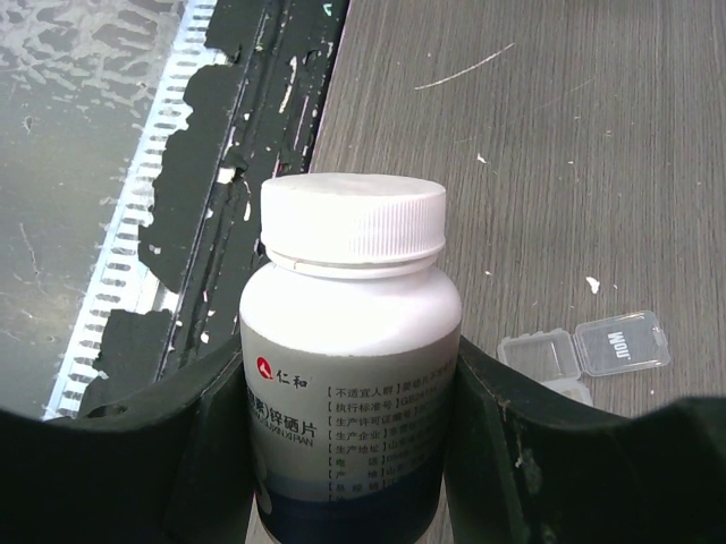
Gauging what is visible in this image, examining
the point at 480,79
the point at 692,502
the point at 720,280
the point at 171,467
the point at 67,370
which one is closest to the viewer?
the point at 692,502

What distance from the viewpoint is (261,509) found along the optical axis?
107 mm

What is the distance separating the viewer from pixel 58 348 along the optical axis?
28.9 cm

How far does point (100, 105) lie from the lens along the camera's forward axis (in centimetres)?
33.8

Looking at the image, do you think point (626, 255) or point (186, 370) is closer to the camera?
point (186, 370)

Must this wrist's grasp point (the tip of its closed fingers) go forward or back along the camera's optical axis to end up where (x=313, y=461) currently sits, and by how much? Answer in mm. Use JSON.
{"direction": "back", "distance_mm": 60}

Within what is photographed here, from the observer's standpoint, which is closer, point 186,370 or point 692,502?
point 692,502

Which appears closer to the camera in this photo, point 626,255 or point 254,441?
point 254,441

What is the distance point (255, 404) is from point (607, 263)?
250mm

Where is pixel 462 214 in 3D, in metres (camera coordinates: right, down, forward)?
(0.068, -0.040, 0.288)

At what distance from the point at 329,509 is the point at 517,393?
46 mm

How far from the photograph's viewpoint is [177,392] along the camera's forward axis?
0.284 ft

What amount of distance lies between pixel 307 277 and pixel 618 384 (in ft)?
0.78

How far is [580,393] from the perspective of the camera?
0.764ft

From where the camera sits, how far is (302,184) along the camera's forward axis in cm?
9.1

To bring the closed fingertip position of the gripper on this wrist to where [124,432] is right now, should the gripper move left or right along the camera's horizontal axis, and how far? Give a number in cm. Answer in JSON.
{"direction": "left", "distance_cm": 2.8}

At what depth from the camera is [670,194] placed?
278 mm

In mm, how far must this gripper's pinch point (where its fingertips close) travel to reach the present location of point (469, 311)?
141

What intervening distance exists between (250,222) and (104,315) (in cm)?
11.3

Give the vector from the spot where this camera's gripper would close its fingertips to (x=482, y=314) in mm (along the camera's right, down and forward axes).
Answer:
(78, 5, 120)

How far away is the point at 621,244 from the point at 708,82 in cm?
13.5

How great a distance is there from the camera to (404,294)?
8.6 cm

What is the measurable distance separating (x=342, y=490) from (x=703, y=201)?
0.30 meters

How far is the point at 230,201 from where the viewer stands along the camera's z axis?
307 mm

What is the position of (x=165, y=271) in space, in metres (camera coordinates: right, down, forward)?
(-0.128, -0.004, 0.296)

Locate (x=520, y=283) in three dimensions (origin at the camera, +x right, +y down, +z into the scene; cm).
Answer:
(10.0, 0.4, 27.3)

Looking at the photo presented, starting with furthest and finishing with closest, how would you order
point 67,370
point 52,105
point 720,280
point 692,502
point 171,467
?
point 52,105
point 67,370
point 720,280
point 171,467
point 692,502
